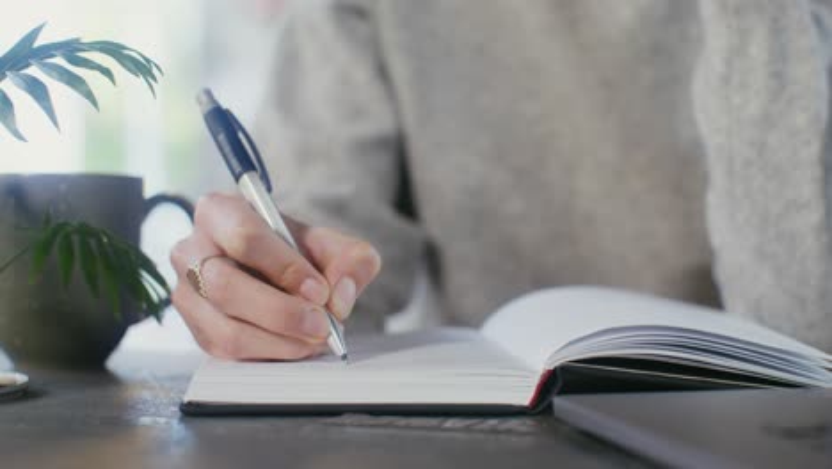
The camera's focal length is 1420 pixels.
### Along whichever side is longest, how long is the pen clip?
Around 1.6 in long.

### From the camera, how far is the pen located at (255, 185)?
Maybe 23.3 in.

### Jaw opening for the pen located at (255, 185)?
The pen located at (255, 185): about 0.5 in.

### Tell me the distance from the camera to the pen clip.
Estimated at 24.2 in.

